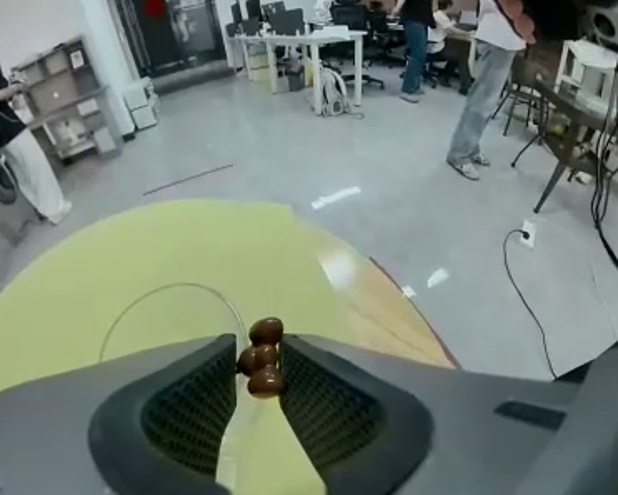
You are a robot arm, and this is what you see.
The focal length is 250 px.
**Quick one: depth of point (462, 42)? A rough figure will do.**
2.4 m

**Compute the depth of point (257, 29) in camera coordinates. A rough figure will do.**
2.3 m

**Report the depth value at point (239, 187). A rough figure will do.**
1.6 m

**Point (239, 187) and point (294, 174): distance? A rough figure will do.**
0.4 m

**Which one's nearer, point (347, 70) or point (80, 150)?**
point (80, 150)

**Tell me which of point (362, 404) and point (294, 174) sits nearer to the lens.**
point (362, 404)

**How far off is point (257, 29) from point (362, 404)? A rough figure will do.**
3.5 m

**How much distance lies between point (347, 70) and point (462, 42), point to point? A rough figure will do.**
1.6 m

